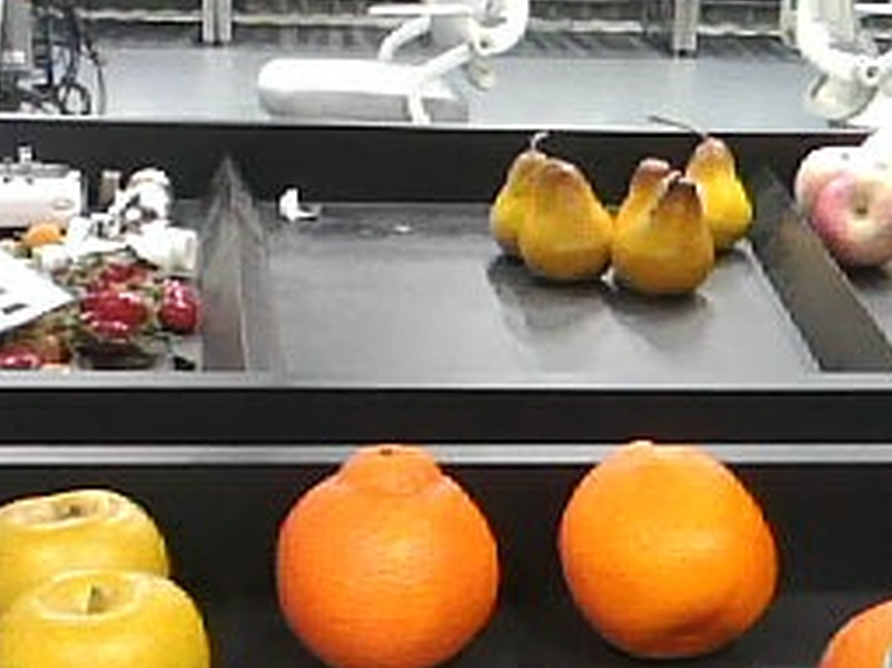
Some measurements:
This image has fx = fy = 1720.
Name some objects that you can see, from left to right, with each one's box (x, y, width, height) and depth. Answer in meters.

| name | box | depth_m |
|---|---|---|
| yellow pear | [490, 133, 56, 122] | 1.334 |
| yellow pear | [518, 157, 94, 126] | 1.278 |
| orange fruit | [560, 441, 217, 217] | 0.706 |
| yellow pear | [612, 175, 105, 122] | 1.245 |
| yellow pear | [686, 136, 66, 112] | 1.391 |
| pink apple | [794, 143, 74, 77] | 1.429 |

